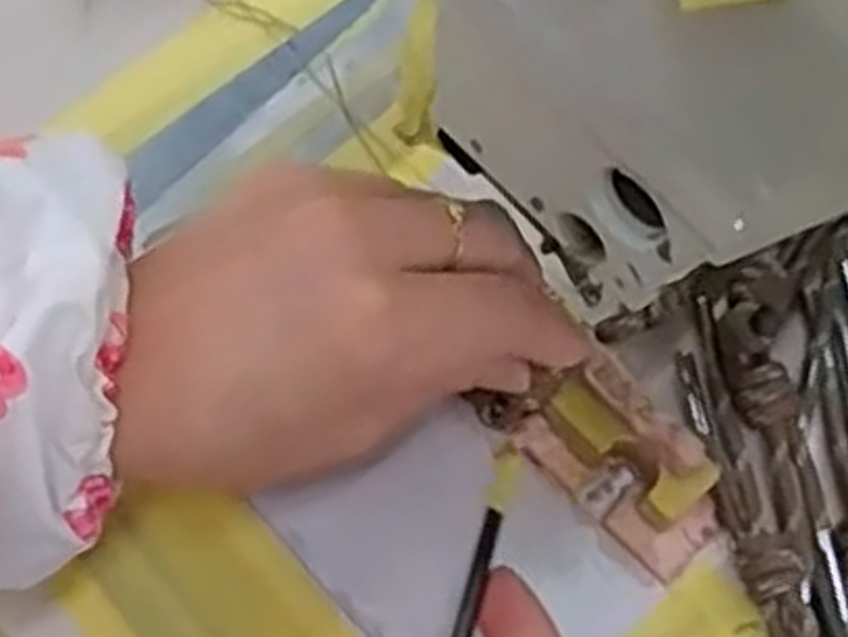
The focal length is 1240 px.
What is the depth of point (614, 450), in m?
0.311
